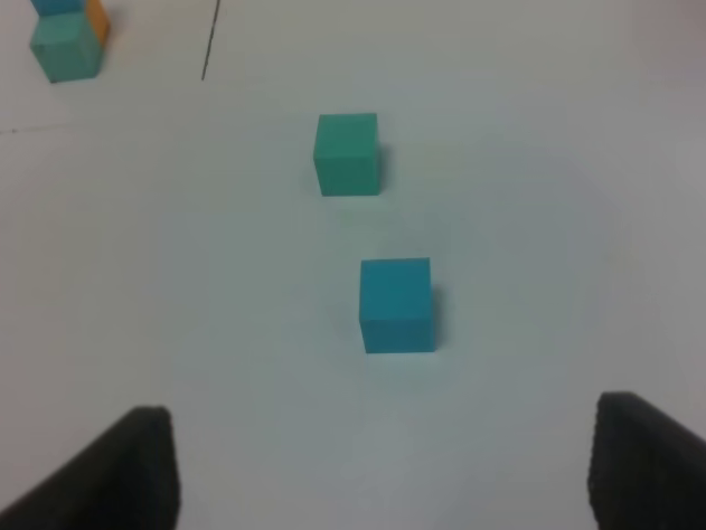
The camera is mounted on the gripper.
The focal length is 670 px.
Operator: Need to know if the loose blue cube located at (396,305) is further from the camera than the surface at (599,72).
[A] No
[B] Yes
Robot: [A] No
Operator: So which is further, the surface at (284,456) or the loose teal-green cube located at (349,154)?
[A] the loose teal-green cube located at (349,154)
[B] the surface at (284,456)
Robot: [A] the loose teal-green cube located at (349,154)
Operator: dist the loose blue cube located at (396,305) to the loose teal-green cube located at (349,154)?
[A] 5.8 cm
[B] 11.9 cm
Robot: [B] 11.9 cm
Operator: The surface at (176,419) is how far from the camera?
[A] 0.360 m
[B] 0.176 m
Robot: [A] 0.360 m
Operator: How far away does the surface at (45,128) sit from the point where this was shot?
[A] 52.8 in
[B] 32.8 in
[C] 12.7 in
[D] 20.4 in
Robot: [D] 20.4 in
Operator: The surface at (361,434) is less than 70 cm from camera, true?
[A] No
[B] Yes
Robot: [B] Yes
